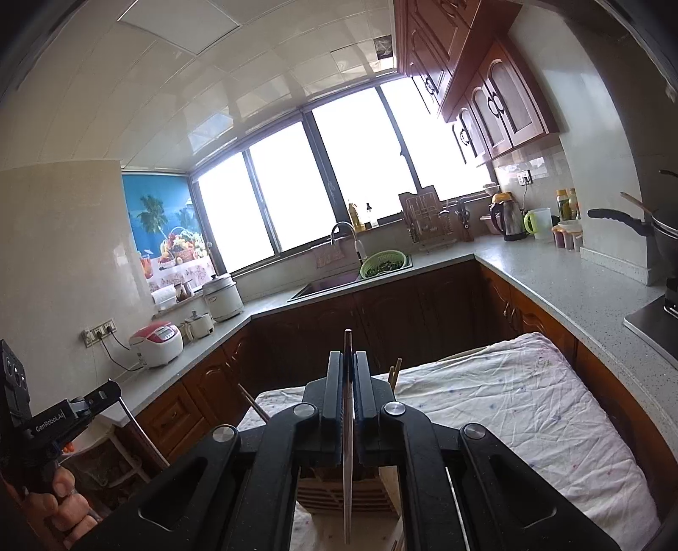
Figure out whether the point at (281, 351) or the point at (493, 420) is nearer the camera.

The point at (493, 420), it seems.

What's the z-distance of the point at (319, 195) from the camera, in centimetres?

Estimated at 208.7 cm.

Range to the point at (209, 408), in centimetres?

110.0 cm, roughly.

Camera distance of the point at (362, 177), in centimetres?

Somewhere near 196.8 cm.

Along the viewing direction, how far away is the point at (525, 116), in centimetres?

It's roughly 63.2 cm from the lens.

